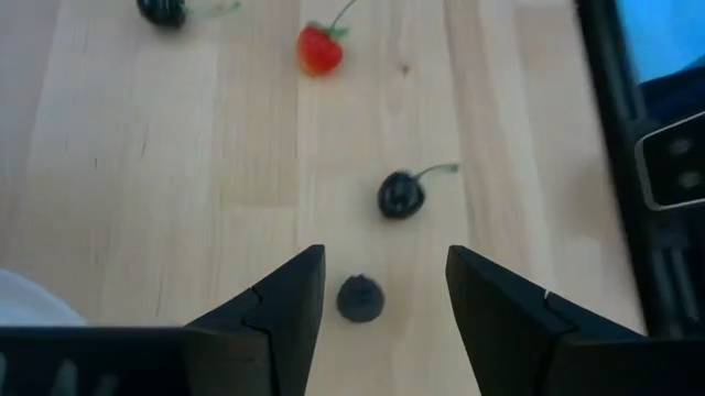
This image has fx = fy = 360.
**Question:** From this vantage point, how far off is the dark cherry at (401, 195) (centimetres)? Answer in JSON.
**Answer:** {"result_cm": 18.1}

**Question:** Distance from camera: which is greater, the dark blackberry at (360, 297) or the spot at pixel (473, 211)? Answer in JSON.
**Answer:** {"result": "spot at pixel (473, 211)"}

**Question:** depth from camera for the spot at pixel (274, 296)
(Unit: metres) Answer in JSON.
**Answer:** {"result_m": 0.071}

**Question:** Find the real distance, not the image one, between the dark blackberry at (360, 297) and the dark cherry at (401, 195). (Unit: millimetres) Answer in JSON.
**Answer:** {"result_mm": 55}

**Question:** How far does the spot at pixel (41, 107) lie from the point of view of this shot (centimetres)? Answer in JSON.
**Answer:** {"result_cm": 20.2}

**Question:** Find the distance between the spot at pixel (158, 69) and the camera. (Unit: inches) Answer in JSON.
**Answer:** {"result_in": 8.4}

